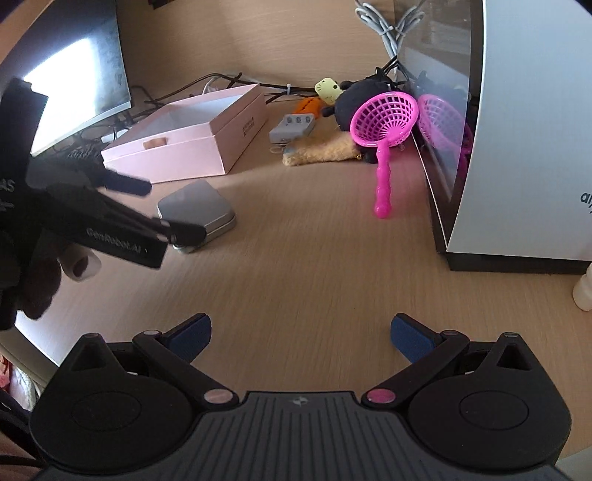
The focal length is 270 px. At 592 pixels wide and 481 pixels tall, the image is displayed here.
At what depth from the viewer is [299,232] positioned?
0.766 feet

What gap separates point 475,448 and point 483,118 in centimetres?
13.5

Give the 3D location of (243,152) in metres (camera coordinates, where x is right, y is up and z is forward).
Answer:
(-0.077, 0.132, 0.361)

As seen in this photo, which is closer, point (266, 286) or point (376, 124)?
point (266, 286)

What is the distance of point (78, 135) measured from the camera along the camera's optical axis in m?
0.570

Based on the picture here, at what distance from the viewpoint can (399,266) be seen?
19.4cm

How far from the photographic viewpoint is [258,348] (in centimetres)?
16.5

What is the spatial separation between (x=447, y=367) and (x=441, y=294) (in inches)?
4.67

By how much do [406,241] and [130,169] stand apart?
353 millimetres

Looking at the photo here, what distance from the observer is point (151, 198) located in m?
0.315

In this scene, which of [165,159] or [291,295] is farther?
[165,159]

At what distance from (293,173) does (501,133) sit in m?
0.227

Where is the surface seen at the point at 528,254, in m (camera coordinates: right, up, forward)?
(0.168, -0.004, 0.152)

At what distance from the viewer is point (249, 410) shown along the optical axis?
0.051m

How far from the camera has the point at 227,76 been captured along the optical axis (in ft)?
1.453

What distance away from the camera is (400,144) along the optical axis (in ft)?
1.052

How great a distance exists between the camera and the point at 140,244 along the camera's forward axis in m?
0.158

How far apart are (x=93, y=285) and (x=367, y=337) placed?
25.8 centimetres

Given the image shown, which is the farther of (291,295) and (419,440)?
(291,295)

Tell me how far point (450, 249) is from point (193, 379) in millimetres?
171

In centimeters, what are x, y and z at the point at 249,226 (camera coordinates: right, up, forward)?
(-4.5, 2.0, 24.8)

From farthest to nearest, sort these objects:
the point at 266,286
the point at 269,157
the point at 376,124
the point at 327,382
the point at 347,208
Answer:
1. the point at 269,157
2. the point at 376,124
3. the point at 347,208
4. the point at 266,286
5. the point at 327,382

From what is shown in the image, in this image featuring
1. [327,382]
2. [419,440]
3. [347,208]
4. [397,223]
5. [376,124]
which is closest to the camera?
[419,440]
